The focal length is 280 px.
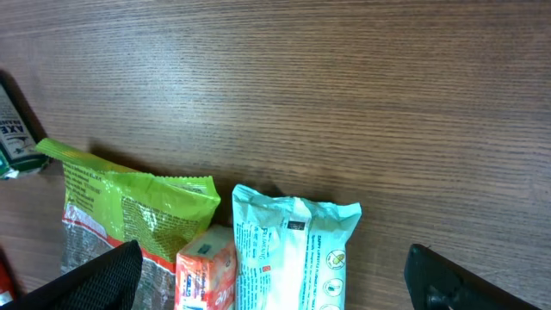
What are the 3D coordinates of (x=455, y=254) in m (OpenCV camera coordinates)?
(0.115, 0.063, 0.174)

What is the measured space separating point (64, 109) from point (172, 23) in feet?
0.402

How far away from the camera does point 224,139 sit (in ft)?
0.661

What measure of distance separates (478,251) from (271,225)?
0.423ft

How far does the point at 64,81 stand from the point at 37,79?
0.094ft

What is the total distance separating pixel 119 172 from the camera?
7.55 inches

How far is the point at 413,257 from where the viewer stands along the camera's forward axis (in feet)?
0.295

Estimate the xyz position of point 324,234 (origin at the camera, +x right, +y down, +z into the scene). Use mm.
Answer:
(29, 46, 159)

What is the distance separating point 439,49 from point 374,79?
1.55 inches

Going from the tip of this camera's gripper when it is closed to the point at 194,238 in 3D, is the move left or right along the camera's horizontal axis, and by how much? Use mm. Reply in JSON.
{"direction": "left", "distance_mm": 54}

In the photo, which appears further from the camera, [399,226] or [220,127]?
[220,127]

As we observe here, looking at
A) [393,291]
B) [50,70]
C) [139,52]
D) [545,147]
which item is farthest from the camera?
[50,70]

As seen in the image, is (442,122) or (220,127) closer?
(442,122)

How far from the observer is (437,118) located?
0.547 ft

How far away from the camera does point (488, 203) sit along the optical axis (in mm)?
166

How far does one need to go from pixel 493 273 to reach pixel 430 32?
0.151 metres

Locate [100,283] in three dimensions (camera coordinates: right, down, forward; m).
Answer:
(-0.046, 0.034, 0.073)

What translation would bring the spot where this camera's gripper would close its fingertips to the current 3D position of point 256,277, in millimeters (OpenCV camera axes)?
(-10, 44, 82)

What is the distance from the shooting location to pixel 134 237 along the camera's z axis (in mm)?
197

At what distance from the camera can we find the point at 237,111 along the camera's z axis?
0.196 meters

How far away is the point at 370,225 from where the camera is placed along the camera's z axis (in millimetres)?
184

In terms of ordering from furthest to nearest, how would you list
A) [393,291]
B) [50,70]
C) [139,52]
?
[50,70], [139,52], [393,291]

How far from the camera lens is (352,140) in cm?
18.0

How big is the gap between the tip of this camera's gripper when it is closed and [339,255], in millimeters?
78

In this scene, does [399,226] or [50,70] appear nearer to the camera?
[399,226]

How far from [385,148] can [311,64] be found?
72mm

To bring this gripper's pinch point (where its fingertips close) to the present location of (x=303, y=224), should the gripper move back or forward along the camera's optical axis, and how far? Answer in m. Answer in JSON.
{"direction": "forward", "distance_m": 0.068}
